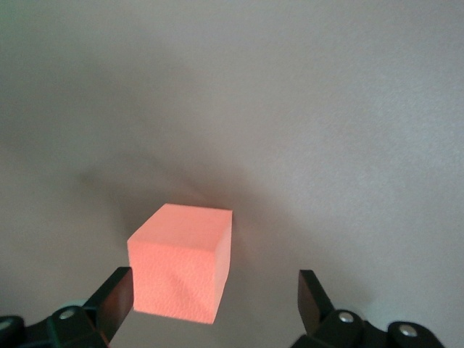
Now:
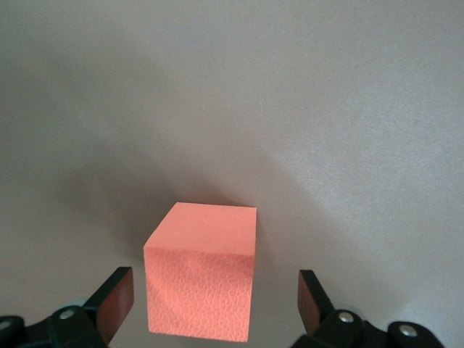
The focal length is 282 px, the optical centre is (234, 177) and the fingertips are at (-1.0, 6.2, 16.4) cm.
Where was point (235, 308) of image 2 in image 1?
[201, 294]
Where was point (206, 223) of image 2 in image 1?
[184, 223]
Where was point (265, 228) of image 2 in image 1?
[240, 228]
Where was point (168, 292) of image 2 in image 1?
[147, 278]
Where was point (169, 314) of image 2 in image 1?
[149, 296]
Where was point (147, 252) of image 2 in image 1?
[130, 245]
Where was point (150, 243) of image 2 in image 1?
[133, 237]
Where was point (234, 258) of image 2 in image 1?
[199, 253]
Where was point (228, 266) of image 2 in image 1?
[194, 259]
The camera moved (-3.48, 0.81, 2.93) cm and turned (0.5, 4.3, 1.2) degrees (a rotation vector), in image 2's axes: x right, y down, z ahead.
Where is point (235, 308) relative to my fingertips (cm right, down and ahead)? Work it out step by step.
In image 1: (201, 294)
Lens distortion: small
Corrected for the turn = (201, 294) rotated by (-0.5, -4.3, -1.2) degrees = (182, 299)
Shift in x = 182 - 235 = -53 px
Pixels from centre = 182 - 234 = -52 px
Depth = (focal length · move right - pixels from centre · move ahead) / shift = (282 · (-3.48) - (-52) · 2.93) / (-53) = (-981.36 - (-152.36)) / (-53) = -829 / (-53) = 15.6 cm
Right of the camera = (x - centre x) · depth / focal length = (235 - 234) · 15.6 / 282 = 0.1 cm
Down from the camera = (y - centre y) · depth / focal length = (308 - 177) · 15.6 / 282 = 7.2 cm
From the fingertips = (right, down, depth) - fingertips = (0.1, 7.2, 15.6) - (-1.0, 6.2, 16.4) = (1.1, 1.0, -0.8) cm
Between the fingers? maybe
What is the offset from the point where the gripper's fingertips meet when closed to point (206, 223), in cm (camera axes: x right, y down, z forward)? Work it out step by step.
In image 1: (184, 223)
Lens distortion: small
Corrected for the turn = (184, 223) rotated by (-0.5, -4.3, -1.2) degrees = (163, 228)
Shift in x = 163 - 206 = -43 px
Pixels from centre = 163 - 234 = -71 px
Depth = (focal length · move right - pixels from centre · move ahead) / shift = (282 · (-3.48) - (-71) · 2.93) / (-43) = (-981.36 - (-208.03)) / (-43) = -773.33 / (-43) = 18.0 cm
Right of the camera = (x - centre x) · depth / focal length = (206 - 234) · 18.0 / 282 = -1.8 cm
Down from the camera = (y - centre y) · depth / focal length = (223 - 177) · 18.0 / 282 = 2.9 cm
From the fingertips = (right, down, depth) - fingertips = (-1.8, 2.9, 18.0) - (-1.0, 6.2, 16.4) = (-0.8, -3.3, 1.6) cm
Between the fingers? no
